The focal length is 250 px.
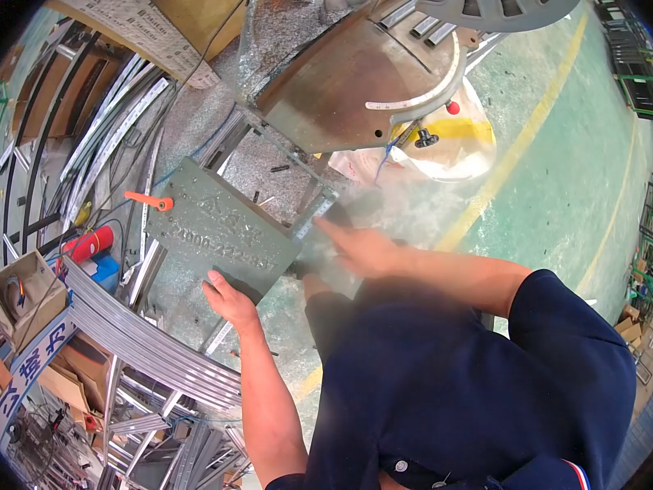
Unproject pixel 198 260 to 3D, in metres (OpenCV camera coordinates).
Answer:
(-0.239, 0.026, 0.424)

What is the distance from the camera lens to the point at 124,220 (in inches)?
41.94

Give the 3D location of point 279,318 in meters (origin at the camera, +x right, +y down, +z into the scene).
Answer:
(-0.265, 0.414, 1.362)

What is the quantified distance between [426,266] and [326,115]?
12.91 inches

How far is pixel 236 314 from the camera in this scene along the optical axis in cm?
41.5

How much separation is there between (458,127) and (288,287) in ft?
3.597

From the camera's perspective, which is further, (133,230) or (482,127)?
(133,230)

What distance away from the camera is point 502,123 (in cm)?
113.9

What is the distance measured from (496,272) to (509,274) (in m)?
0.024

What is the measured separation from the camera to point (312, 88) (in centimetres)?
40.7

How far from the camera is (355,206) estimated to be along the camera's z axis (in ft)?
4.088

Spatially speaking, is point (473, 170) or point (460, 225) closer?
point (473, 170)

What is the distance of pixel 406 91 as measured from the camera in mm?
423

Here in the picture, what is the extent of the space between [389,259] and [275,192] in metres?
0.854

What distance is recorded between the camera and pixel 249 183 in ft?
3.741

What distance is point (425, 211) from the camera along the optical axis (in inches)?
50.05

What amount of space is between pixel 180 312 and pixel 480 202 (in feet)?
6.262

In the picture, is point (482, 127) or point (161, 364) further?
point (482, 127)

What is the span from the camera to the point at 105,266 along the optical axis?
1102 mm

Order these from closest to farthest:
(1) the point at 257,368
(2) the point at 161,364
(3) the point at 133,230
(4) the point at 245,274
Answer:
(1) the point at 257,368
(4) the point at 245,274
(2) the point at 161,364
(3) the point at 133,230

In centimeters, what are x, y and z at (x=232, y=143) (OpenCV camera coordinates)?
(-18.3, -19.9, 43.7)

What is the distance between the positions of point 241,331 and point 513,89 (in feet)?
6.249

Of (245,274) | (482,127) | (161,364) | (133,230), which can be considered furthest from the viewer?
(133,230)
